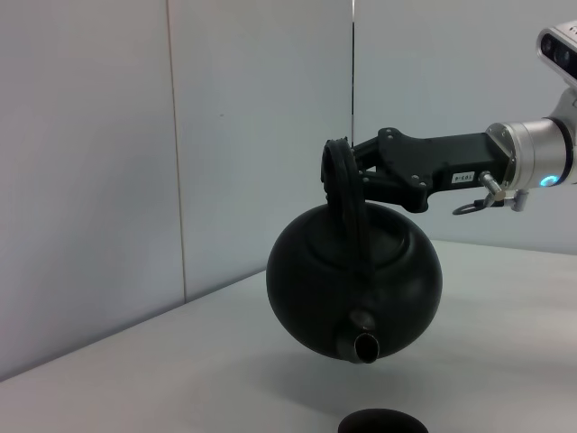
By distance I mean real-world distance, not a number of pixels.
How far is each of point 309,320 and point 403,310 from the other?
0.201ft

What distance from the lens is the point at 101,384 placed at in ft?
1.47

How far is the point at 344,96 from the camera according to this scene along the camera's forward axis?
891 mm

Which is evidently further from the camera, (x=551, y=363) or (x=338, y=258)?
(x=551, y=363)

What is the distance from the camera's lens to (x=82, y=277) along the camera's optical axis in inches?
20.61

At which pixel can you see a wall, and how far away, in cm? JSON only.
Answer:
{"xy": [89, 163], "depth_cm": 51.5}

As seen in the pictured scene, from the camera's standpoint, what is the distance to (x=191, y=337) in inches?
21.02

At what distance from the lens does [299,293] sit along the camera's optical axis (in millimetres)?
368

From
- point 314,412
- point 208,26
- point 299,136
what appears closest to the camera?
point 314,412

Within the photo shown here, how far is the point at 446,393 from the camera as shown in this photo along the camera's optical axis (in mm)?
413

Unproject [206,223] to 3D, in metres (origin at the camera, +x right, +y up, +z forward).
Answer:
(-0.090, -0.006, 0.657)

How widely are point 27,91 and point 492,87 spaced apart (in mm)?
624

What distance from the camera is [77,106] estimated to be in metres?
0.50

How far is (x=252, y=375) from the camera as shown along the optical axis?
45.2 centimetres

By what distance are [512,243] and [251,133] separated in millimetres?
436

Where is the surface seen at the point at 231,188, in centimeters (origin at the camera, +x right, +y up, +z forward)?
(-6.4, 3.8, 68.5)

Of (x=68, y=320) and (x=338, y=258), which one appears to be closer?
(x=338, y=258)

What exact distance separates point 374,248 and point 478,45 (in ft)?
1.83
